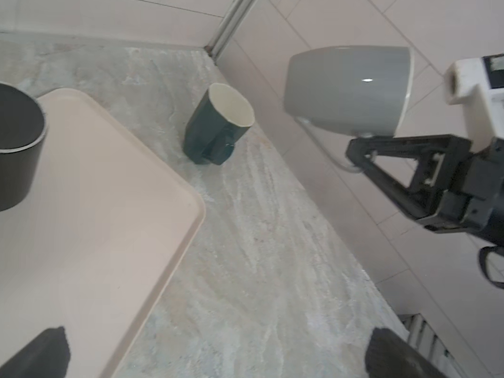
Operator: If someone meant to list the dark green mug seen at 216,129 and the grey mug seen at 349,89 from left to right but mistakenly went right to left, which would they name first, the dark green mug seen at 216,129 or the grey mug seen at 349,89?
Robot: the grey mug
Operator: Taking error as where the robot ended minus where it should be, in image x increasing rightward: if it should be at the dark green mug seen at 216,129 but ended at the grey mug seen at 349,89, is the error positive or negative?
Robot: positive
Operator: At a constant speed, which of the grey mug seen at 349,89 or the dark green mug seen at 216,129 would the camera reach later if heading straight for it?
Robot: the dark green mug
